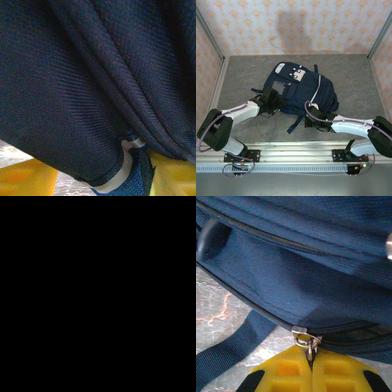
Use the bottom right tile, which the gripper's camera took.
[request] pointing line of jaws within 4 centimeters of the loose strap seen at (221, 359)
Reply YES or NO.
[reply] NO
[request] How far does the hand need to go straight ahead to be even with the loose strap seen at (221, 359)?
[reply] approximately 2.6 centimeters
